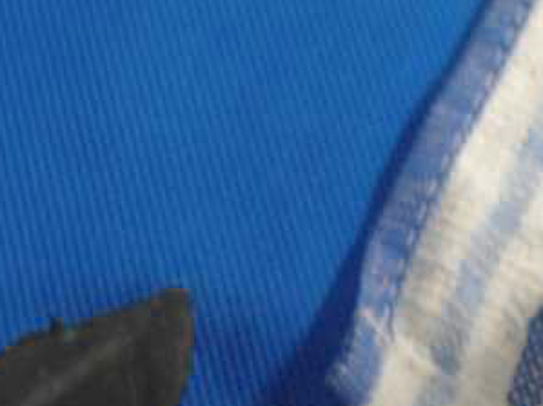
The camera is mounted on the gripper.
Which is the far one, point (2, 392) or point (55, 46)?
Answer:
point (55, 46)
From point (494, 67), how far is point (304, 191)?
Answer:
around 3.5cm
Range to point (494, 67)?
Answer:
around 17.4cm
What's the depth to point (269, 339)?
Answer:
around 16.1cm
How much distance separates the camera from point (304, 191)?
Answer:
around 16.8cm
Measure point (173, 336) to point (269, 339), straight line.
Answer:
around 1.4cm
distance from camera to point (182, 269)?
Answer:
around 16.4cm
Tell me if point (173, 336) is nearer to the camera than 8cm.
Answer:
no
